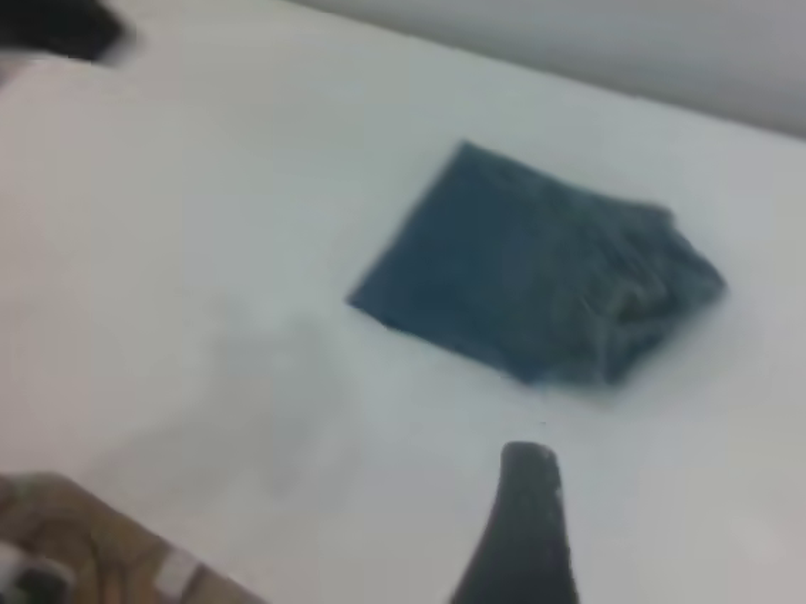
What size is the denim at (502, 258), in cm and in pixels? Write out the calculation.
Physical span ≈ 27.4 cm
Endpoints: (408, 220), (674, 328)
Span in pixels = sqrt((674 - 408)^2 + (328 - 220)^2) = 287 px
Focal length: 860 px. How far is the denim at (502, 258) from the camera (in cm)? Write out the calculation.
Depth = focal length * physical span / span in pixels = 860 * 27.4 / 287 = 82.1 cm
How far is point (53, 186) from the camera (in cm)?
95.9
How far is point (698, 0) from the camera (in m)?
0.84
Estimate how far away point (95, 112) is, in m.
1.02
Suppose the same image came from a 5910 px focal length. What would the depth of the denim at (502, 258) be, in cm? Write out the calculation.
Depth = focal length * physical span / span in pixels = 5910 * 27.4 / 287 = 564.2 cm
